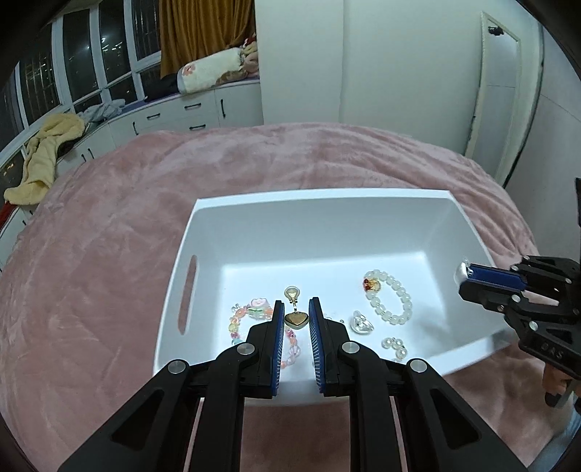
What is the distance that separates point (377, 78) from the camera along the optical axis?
2.621 feet

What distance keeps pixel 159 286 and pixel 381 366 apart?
0.905 feet

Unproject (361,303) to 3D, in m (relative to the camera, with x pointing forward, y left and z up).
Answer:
(0.243, -0.079, -0.061)

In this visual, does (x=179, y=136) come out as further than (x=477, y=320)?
Yes

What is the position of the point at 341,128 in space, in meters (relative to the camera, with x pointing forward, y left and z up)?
(0.505, -0.125, 0.313)

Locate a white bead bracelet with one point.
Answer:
(394, 301)

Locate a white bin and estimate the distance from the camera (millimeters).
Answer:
(466, 224), 186 millimeters

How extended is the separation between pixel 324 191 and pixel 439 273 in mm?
185

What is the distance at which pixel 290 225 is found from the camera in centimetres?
23.3

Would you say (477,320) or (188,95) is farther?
(188,95)

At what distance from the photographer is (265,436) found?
15.5 centimetres

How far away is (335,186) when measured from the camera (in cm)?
35.6

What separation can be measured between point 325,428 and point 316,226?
8.15 inches

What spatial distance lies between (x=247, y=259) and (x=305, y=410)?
18.7 cm

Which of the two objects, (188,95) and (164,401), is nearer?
(164,401)

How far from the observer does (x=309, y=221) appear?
0.751 ft

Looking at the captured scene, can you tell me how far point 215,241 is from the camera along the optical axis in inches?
9.48

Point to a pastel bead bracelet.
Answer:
(248,310)

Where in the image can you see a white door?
(505, 91)

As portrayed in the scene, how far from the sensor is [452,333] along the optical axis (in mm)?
203

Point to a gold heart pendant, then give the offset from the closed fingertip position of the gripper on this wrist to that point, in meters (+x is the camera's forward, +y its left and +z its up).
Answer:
(296, 318), offset (-0.011, -0.002, -0.003)

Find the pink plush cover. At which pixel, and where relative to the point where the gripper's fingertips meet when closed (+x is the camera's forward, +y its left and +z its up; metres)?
[109,254], offset (0.136, 0.291, 0.027)

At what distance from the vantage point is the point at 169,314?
0.144 metres
